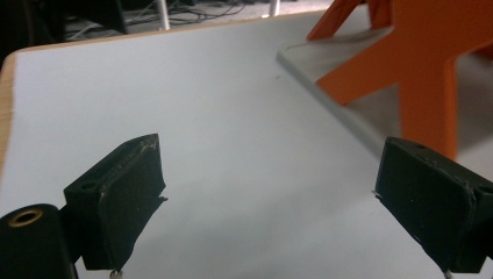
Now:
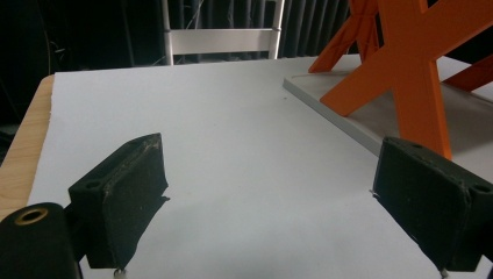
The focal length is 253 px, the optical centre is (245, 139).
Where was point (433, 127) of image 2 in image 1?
[440, 137]
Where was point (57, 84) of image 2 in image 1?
[20, 69]
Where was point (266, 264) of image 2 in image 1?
out of view
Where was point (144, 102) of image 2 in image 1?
[119, 91]
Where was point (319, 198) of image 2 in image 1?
[305, 215]
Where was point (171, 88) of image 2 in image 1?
[149, 69]
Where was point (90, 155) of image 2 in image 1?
[58, 168]
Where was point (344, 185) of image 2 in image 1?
[334, 197]
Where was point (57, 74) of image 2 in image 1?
[19, 55]
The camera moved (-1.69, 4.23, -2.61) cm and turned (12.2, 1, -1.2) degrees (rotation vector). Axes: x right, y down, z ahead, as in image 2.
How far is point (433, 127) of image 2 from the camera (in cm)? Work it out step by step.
In image 1: (440, 137)
Lens distortion: small
With the camera's turn undone = (440, 137) rotated by (-12.2, -1, 1.2) degrees = (437, 195)
Shift in y = 195 - 127 = 68 px
Pixels from centre = 195 - 139 = 56 px
Depth = (focal length × move down - pixels from centre × move ahead) / shift = (253 × 4.23 - 56 × (-2.61)) / 68 = (1070.19 - (-146.16)) / 68 = 1216.35 / 68 = 17.9 cm
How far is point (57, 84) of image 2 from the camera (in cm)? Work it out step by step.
In image 1: (20, 69)
Lens distortion: small
With the camera's turn undone = (20, 69) rotated by (-12.2, -1, 1.2) degrees = (21, 119)
Shift in x = 21 - 57 = -36 px
Pixels from centre = 21 - 245 = -224 px
Depth = (focal length × move right - pixels from centre × move ahead) / shift = (253 × (-1.69) - (-224) × (-2.61)) / (-36) = (-427.57 - 584.64) / (-36) = -1012.21 / (-36) = 28.1 cm
